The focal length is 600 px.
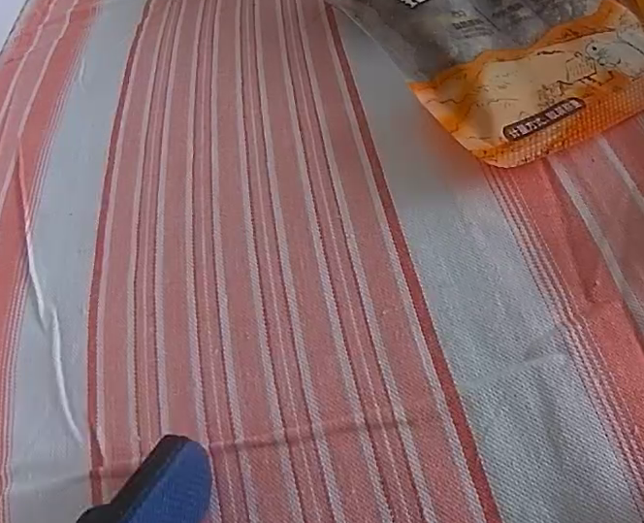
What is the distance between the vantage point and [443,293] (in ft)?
0.441

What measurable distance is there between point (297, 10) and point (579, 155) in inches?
5.16

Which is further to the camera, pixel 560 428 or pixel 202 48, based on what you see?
pixel 202 48

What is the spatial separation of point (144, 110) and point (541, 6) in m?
0.143

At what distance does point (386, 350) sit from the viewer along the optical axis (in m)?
0.129

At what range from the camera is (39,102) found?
0.224m

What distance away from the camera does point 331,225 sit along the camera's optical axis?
0.502ft

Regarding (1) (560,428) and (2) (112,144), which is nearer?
(1) (560,428)

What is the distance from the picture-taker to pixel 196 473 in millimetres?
111

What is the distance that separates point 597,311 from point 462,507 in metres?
0.054

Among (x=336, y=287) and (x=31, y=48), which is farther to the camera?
(x=31, y=48)

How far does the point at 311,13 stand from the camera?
0.727 feet

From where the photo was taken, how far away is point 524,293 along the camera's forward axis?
13.0 centimetres

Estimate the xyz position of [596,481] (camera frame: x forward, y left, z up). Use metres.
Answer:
(0.102, -0.052, -0.044)

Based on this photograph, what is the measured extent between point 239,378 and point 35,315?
0.225 feet

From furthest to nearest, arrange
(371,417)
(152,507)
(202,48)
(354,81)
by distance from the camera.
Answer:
1. (202,48)
2. (354,81)
3. (371,417)
4. (152,507)

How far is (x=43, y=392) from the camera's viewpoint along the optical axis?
14.1 cm

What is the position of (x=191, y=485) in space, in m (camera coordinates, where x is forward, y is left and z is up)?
(0.108, 0.027, -0.042)

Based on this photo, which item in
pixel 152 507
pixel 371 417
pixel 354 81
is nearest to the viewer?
pixel 152 507

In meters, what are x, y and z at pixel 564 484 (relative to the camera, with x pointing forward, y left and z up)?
(0.103, -0.045, -0.044)

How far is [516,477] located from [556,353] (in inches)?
1.16

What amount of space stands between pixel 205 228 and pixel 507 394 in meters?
0.091

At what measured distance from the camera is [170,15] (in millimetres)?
245
